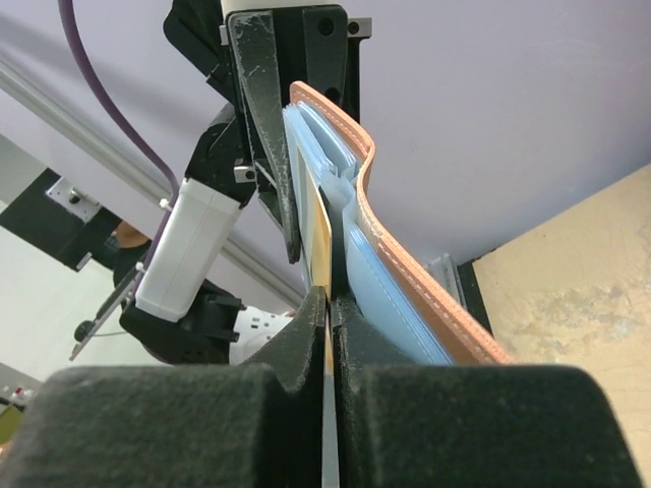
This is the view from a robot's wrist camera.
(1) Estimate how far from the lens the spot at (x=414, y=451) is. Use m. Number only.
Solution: 0.030
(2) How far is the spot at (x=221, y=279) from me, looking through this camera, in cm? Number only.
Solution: 81.8
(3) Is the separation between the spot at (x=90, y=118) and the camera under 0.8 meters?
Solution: Yes
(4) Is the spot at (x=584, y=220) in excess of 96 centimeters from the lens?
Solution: No
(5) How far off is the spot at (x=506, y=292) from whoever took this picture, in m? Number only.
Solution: 0.624
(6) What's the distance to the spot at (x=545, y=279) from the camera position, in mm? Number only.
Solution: 585
